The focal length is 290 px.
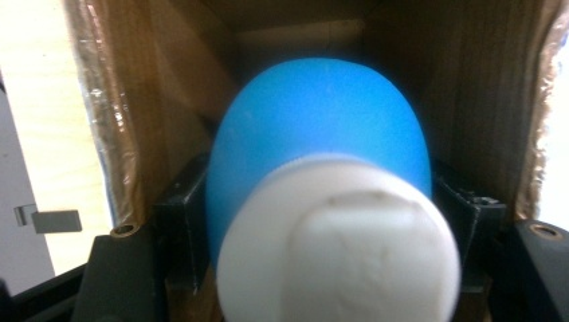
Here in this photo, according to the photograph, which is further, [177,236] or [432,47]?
[432,47]

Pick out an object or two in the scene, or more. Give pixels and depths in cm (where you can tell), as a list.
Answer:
- blue bottle (322, 134)
- white cap (340, 244): 5.2 cm

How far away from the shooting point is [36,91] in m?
0.25

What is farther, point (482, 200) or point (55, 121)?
point (55, 121)

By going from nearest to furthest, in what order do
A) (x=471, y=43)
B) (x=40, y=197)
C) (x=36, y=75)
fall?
1. (x=471, y=43)
2. (x=36, y=75)
3. (x=40, y=197)

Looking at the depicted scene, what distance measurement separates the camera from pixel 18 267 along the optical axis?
0.29 m

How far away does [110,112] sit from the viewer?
6.7cm

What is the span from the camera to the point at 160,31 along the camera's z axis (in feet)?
0.29

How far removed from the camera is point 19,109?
0.825ft

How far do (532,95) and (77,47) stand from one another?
0.325 feet

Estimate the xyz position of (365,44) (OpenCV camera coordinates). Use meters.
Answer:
(0.058, -0.083, 0.207)

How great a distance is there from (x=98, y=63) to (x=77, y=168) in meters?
0.25

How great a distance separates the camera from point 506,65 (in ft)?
0.23

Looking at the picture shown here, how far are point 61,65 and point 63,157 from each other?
8.0 centimetres

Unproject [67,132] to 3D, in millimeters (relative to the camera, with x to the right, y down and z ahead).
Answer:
(-190, -26, 254)

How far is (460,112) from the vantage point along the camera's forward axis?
80mm

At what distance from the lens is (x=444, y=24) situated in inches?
3.47

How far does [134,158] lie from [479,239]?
82 mm
